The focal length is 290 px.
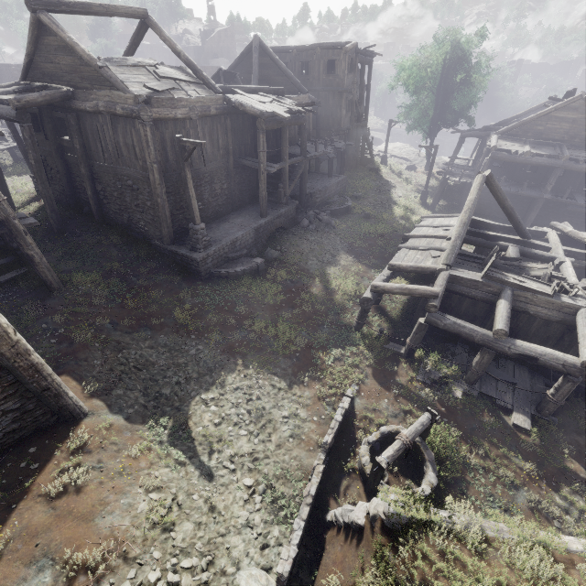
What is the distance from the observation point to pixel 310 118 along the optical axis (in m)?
22.4

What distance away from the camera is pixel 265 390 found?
33.0 feet

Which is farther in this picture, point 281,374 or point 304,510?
point 281,374

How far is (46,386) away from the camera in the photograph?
6.33m

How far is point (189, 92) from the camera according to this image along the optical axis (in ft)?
43.8

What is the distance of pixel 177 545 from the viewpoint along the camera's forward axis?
5621 millimetres

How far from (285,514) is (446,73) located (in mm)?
39391

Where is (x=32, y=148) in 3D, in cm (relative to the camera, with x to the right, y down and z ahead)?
(-1118, -619, 1257)

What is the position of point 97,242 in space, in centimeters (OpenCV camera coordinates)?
(-963, -250, 1443)

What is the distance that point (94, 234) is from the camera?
1508 cm

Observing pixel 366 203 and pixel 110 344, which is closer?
pixel 110 344

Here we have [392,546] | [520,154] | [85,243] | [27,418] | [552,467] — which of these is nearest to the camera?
[392,546]

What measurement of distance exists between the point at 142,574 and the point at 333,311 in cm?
1050

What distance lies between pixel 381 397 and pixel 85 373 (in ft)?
30.5

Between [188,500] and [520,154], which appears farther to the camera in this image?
[520,154]

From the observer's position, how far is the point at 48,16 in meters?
11.4

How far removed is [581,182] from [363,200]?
16.2 m

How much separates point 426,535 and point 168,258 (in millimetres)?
13909

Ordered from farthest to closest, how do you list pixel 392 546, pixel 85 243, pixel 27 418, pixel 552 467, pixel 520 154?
pixel 520 154 → pixel 85 243 → pixel 552 467 → pixel 27 418 → pixel 392 546

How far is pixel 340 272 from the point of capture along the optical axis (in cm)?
1642

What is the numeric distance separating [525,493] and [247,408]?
8188 mm

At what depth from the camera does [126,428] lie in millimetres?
7754

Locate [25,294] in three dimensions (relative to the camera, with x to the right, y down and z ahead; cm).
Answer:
(-954, 5, 1044)
